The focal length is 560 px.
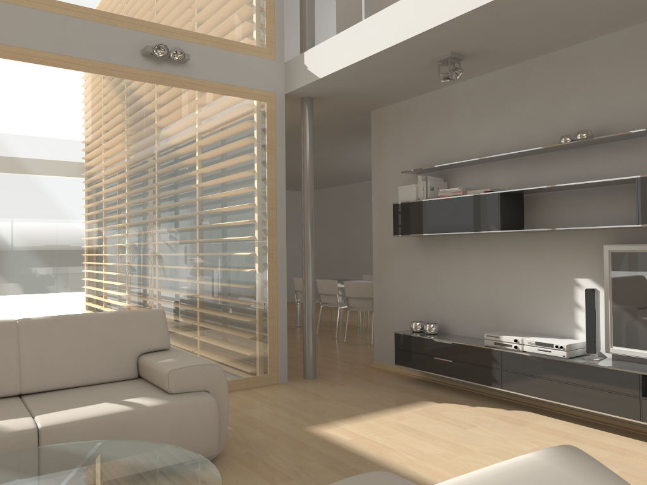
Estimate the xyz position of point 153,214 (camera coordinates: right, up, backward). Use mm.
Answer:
(-1375, 228, -4541)

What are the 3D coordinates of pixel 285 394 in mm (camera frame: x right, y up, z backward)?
(-326, -1298, -4785)

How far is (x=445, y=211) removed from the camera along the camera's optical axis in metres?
4.69

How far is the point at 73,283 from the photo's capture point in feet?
13.7

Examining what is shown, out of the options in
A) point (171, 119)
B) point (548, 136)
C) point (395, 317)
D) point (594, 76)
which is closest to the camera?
point (594, 76)

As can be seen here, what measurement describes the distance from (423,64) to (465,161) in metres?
0.86

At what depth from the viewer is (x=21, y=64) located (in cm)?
401

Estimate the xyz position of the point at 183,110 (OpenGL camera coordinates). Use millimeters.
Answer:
(-1174, 1105, -4700)

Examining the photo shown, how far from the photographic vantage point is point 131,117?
445cm

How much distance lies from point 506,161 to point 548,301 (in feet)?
3.84

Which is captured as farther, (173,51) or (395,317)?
(395,317)

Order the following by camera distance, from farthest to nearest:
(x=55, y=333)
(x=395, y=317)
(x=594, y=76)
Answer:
(x=395, y=317)
(x=594, y=76)
(x=55, y=333)

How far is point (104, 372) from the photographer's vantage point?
340cm

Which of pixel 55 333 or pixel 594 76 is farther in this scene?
pixel 594 76

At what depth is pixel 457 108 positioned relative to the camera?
4.99 metres

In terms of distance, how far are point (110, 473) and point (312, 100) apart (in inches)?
158

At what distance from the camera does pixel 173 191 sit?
4638mm

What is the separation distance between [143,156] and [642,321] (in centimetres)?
381

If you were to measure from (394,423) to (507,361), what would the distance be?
0.99 meters

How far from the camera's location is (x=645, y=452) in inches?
131

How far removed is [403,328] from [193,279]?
2.13m

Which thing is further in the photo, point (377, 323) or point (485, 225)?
point (377, 323)

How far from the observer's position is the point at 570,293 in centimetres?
410
